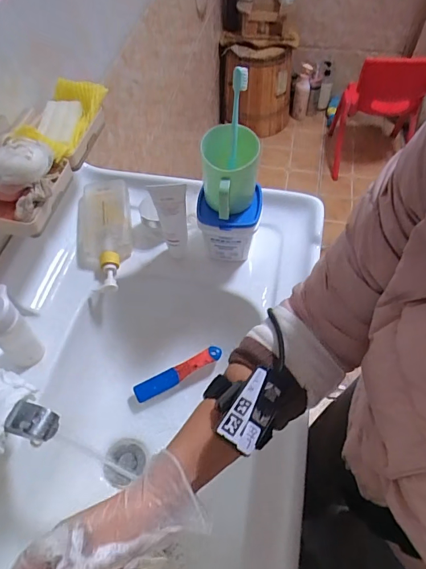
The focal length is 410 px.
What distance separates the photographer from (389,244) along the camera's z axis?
0.283m

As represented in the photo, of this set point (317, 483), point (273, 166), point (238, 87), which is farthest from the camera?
point (273, 166)

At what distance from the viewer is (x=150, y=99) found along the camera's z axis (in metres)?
1.174

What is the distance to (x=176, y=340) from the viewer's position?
0.706 metres

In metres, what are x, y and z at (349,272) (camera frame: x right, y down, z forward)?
(0.110, -0.009, 0.329)

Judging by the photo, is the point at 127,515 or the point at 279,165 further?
the point at 279,165

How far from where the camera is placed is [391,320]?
286 millimetres

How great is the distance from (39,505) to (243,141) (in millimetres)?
577

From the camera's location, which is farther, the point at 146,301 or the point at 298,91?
the point at 298,91

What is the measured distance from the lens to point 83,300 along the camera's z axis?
2.153ft

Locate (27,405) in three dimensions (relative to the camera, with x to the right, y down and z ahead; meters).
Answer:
(-0.195, 0.126, 0.427)

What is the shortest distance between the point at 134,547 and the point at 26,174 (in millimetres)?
428

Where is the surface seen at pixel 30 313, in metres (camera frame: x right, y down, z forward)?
(-0.278, 0.044, 0.620)

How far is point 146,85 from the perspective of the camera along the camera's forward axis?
1.096m

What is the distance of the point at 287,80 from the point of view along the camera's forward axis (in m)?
2.041

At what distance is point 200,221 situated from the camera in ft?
1.941

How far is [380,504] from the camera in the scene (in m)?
0.402

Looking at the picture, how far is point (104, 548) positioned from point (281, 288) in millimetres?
445

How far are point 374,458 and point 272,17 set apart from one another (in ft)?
6.608

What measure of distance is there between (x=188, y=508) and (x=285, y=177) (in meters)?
1.826

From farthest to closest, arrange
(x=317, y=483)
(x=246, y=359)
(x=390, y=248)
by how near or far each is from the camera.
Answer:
1. (x=317, y=483)
2. (x=246, y=359)
3. (x=390, y=248)

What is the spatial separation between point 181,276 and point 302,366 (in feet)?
1.137
